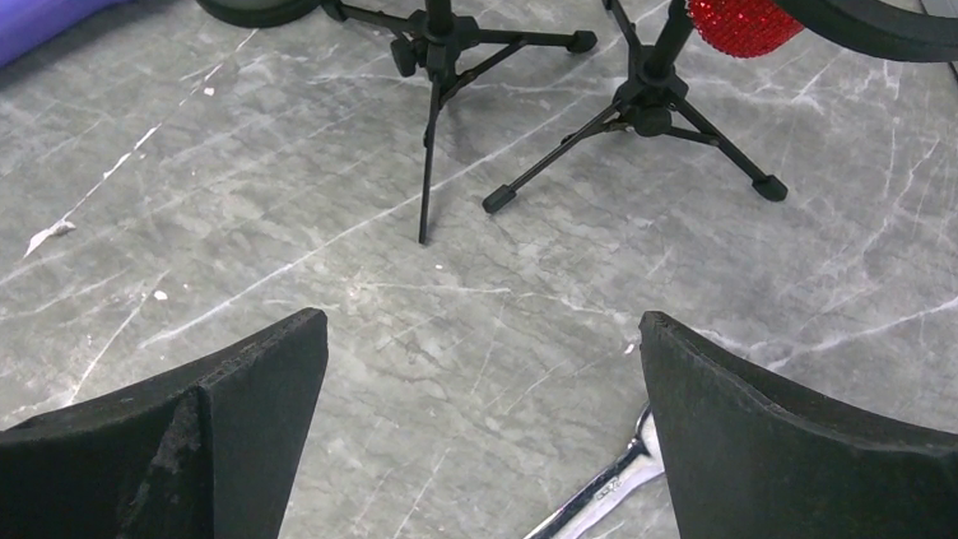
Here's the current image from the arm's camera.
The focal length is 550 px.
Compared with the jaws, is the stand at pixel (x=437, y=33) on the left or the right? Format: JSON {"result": "left"}
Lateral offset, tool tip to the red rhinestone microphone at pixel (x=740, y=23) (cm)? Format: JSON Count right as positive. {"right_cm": 8.3}
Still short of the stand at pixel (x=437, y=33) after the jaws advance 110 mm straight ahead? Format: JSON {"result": true}
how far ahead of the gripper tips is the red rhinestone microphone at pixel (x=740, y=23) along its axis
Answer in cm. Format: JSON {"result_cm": 9.0}
